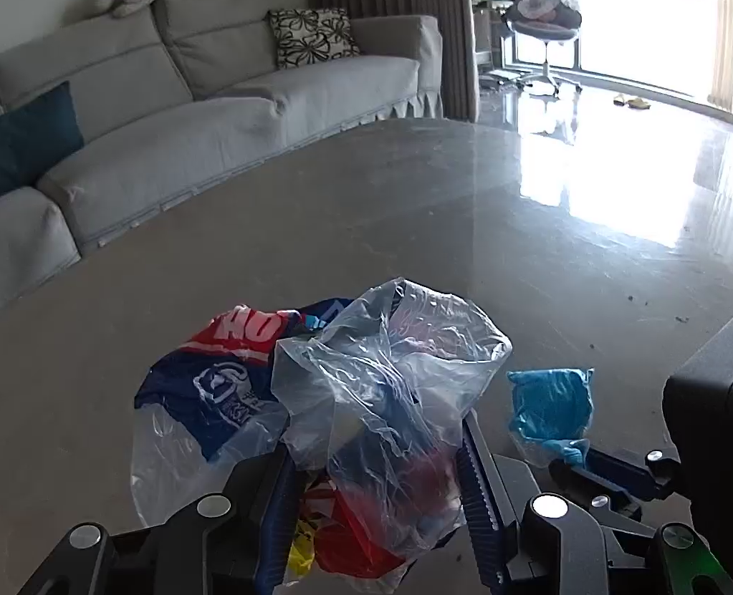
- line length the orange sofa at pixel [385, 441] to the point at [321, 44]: not visible
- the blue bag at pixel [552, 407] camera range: 21.6 cm
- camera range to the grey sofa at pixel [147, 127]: 118.1 cm
